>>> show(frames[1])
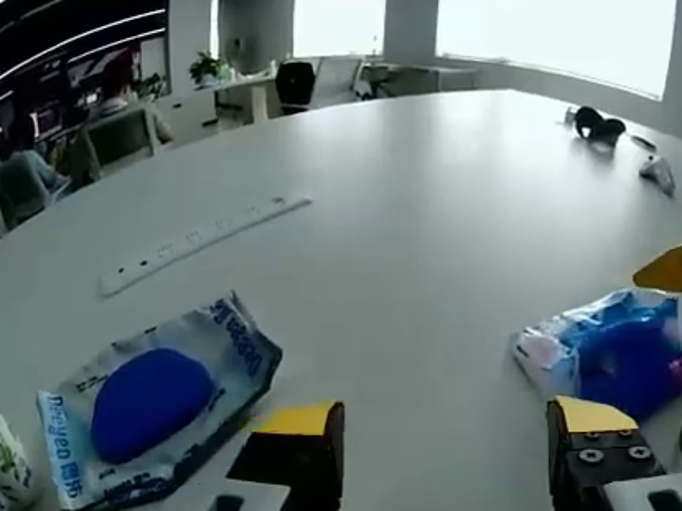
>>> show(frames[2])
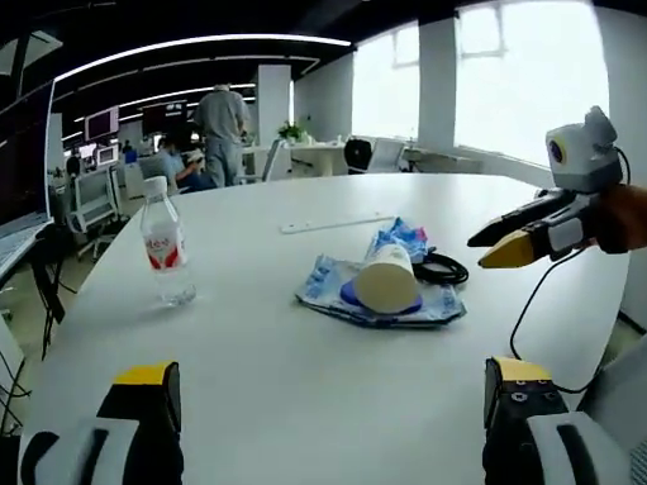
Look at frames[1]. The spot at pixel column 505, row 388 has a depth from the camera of 19.6 cm.
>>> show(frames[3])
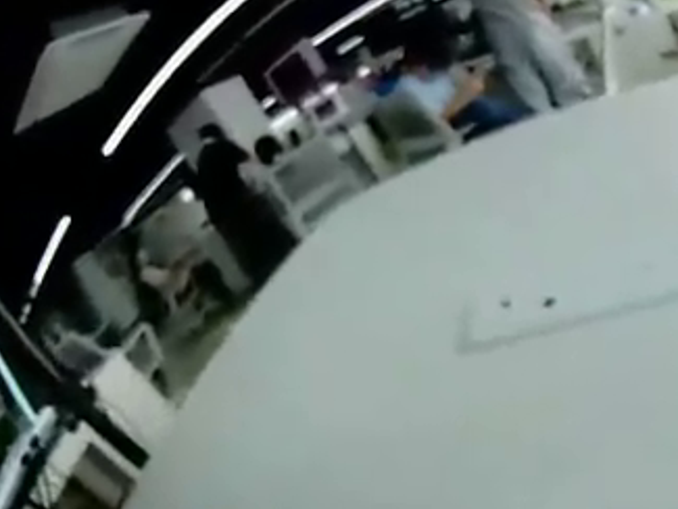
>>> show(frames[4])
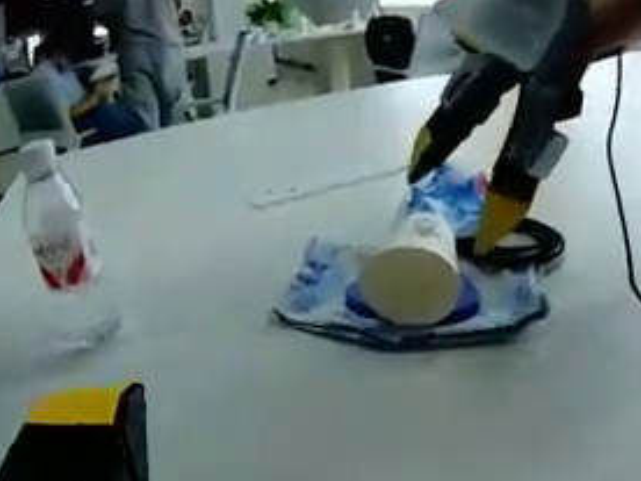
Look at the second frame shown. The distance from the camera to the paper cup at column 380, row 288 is 30.0 cm.
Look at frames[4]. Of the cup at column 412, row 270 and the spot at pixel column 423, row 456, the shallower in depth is the spot at pixel column 423, row 456.
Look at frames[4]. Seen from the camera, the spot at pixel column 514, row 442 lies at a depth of 26.3 cm.
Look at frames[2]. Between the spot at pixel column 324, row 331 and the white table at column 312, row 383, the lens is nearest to the white table at column 312, row 383.
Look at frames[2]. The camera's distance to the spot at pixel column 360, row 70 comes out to 398.5 cm.
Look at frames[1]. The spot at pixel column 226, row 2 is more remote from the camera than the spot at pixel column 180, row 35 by 87.3 cm.
